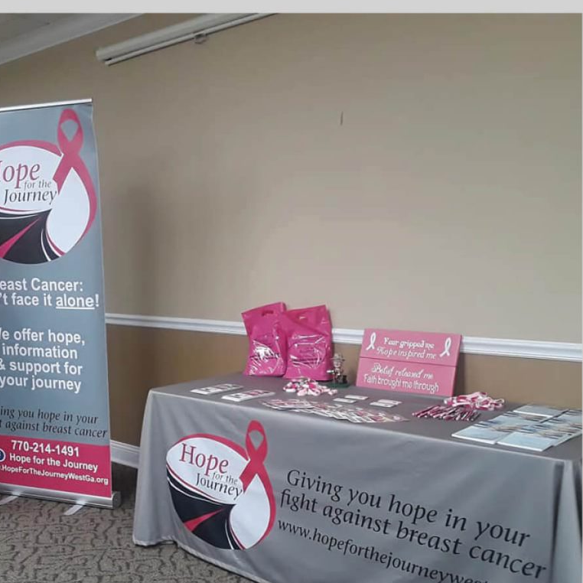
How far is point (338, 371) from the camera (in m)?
2.67
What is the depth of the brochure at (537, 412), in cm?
213.7
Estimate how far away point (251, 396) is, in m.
2.44
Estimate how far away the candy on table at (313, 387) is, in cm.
249.7
